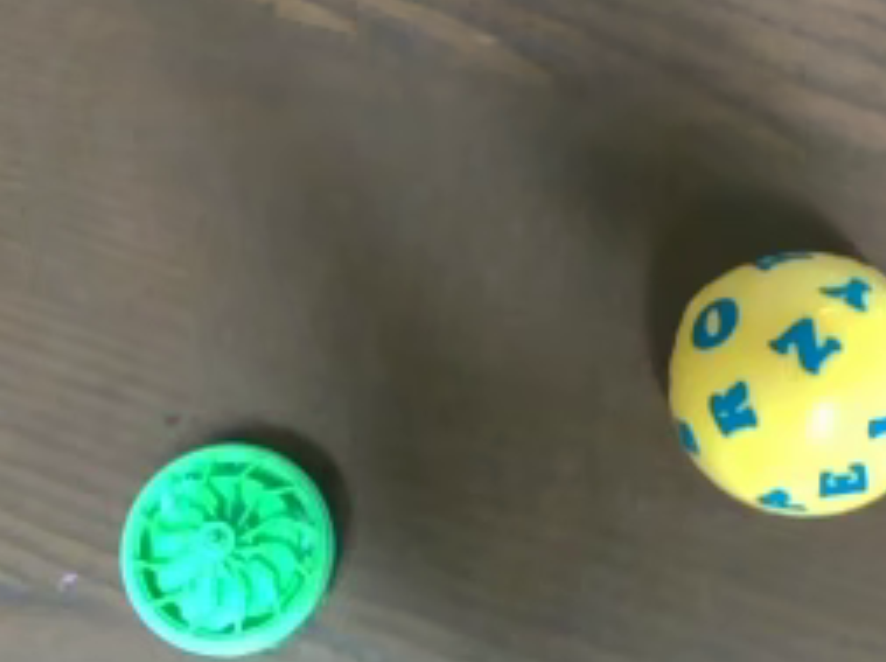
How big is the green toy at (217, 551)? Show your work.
True size: about 5.2 cm
Edges: (120, 551), (334, 551)
Apparent size = 334 - 120 = 214 px
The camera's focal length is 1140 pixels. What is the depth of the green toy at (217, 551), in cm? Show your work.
Depth = focal length * true size / apparent size = 1140 * 5.2 / 214 = 27.7 cm
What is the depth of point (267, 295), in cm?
32.0
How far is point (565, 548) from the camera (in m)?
0.30
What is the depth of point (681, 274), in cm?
32.7
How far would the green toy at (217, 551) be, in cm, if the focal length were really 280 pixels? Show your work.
Depth = focal length * true size / apparent size = 280 * 5.2 / 214 = 6.8 cm
